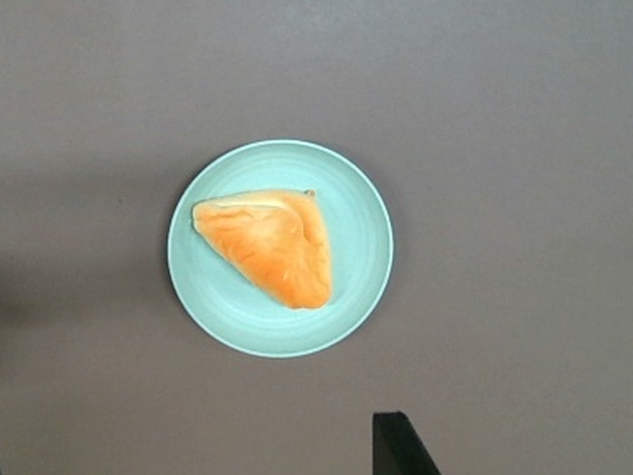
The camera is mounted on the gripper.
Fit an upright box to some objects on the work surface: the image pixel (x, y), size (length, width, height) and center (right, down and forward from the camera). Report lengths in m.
- light green plate: [215, 296], [0.197, 0.196, 0.017], [-0.033, 0.010, 0.582] m

